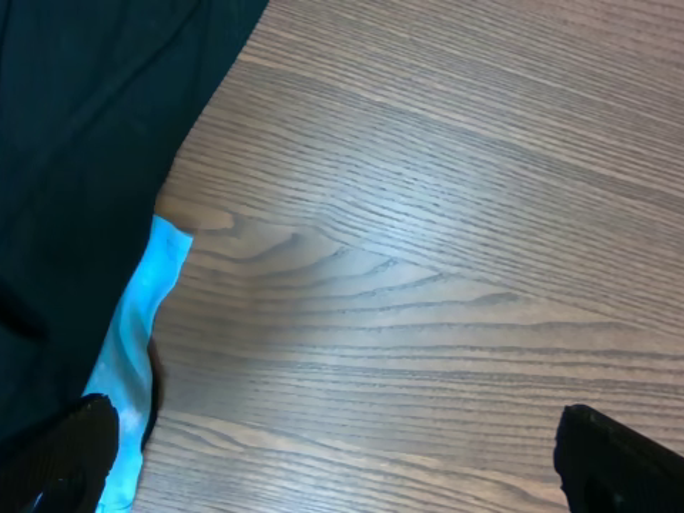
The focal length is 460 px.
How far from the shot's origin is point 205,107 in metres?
0.266

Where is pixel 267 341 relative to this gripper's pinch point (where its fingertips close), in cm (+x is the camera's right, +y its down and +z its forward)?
(-4.4, 1.8, 18.6)

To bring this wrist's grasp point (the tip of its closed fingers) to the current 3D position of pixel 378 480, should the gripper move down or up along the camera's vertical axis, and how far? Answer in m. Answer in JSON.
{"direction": "down", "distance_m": 0.111}

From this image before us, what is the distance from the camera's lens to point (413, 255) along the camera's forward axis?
11.44 inches

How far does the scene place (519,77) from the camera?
29.2 centimetres

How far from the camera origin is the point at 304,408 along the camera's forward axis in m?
0.288

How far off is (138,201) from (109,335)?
76 mm

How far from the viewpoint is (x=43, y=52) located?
23.3cm

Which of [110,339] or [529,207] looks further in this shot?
[529,207]

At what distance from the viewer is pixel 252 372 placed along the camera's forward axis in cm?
28.2

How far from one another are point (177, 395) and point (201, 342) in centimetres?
3.5

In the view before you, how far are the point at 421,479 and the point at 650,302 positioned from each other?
198 millimetres

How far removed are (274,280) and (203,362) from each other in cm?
6.5

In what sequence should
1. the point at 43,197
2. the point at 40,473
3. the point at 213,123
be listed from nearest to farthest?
the point at 40,473, the point at 43,197, the point at 213,123

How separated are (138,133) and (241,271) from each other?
0.094m

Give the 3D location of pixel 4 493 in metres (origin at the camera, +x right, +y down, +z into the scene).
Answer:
(-0.048, 0.034, 0.064)

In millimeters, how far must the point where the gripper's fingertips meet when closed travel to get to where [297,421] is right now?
206

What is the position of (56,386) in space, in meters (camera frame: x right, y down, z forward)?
(-0.149, 0.068, 0.238)

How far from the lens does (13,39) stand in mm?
231

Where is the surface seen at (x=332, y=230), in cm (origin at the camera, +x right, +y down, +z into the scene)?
(-0.6, -1.6, 28.2)

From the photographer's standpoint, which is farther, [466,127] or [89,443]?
[466,127]

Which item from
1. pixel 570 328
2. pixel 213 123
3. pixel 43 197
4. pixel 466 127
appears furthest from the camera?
pixel 570 328

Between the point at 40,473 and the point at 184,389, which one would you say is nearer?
the point at 40,473

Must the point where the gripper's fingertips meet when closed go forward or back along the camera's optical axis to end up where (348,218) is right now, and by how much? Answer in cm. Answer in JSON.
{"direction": "forward", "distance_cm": 18.8}

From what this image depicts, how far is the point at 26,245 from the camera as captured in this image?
23.2 cm

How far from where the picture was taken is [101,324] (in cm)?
24.7

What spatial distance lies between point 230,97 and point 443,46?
5.26 inches
